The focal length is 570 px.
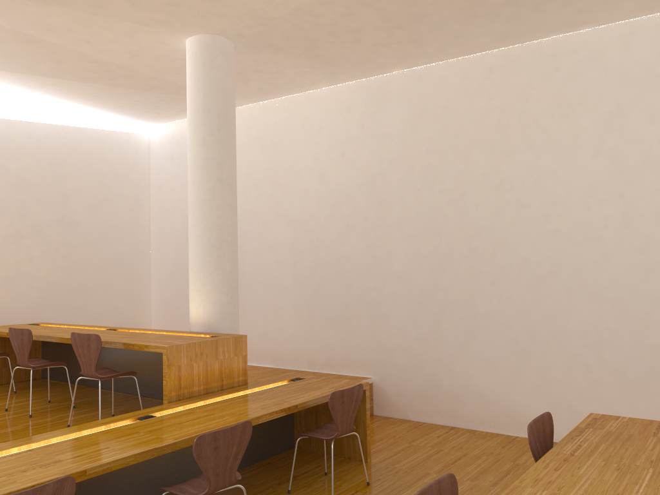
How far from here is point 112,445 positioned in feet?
9.49

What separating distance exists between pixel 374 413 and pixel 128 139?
4.99 m

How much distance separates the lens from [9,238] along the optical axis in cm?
658

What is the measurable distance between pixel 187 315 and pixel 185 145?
2275mm

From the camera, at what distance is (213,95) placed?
493 centimetres

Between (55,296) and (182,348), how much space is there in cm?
380

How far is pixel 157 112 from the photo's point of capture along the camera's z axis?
7.38 meters

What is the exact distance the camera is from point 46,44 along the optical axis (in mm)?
5202

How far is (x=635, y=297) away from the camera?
444 centimetres

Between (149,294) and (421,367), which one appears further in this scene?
(149,294)

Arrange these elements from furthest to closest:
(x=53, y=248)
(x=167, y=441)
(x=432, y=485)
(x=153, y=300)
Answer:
(x=153, y=300)
(x=53, y=248)
(x=167, y=441)
(x=432, y=485)

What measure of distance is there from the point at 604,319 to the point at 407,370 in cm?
189

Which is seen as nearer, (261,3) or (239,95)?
(261,3)

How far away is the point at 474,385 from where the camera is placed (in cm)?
520

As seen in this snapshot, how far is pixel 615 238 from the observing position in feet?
14.9

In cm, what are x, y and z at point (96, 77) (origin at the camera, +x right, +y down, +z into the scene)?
(-247, -179, 603)

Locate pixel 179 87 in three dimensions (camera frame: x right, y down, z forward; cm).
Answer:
(-168, -178, 639)

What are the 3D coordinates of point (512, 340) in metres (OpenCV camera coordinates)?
(1.59, 0.82, 5.01)

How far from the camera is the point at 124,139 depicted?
785 centimetres

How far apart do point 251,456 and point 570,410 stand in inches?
103

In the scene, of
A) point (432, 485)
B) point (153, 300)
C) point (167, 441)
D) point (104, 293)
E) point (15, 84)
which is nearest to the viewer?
point (432, 485)

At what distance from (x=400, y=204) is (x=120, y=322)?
4270mm
